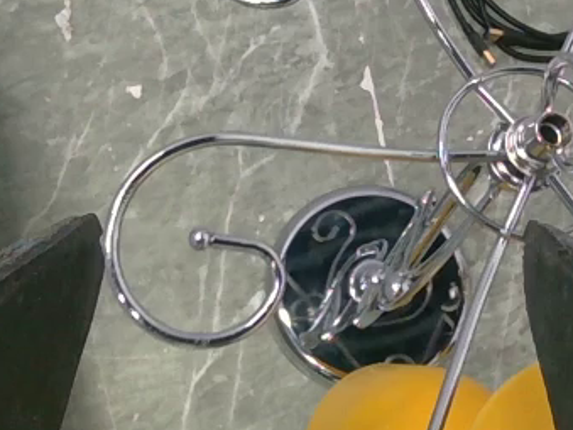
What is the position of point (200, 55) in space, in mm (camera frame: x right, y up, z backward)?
(-66, 124, -563)

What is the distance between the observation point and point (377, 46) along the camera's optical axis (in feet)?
1.883

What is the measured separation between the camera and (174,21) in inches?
22.36

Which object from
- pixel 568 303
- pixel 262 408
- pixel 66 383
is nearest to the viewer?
pixel 568 303

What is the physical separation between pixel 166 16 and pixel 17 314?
48.7 centimetres

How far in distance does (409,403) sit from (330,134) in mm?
313

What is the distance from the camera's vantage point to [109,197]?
535 mm

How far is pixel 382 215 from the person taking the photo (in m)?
0.524

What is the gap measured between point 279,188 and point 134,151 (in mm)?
110

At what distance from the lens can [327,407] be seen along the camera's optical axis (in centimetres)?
32.5

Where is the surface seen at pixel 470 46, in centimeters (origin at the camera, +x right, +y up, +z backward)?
(15.1, 13.7, -57.7)

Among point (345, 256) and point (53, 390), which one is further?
point (345, 256)

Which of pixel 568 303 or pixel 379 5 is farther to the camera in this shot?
pixel 379 5

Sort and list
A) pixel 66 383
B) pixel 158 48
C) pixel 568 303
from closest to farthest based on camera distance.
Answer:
pixel 568 303 → pixel 66 383 → pixel 158 48

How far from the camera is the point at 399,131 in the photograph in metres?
0.559

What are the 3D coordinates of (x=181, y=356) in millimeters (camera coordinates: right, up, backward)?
(-70, -95, -514)

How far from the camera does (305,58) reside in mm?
567

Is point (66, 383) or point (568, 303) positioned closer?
point (568, 303)

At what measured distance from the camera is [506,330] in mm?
530

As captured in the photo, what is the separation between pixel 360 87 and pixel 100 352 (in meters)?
0.271

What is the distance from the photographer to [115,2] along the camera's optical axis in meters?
0.568

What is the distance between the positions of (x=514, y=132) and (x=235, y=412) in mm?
349

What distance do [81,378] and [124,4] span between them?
0.279 meters
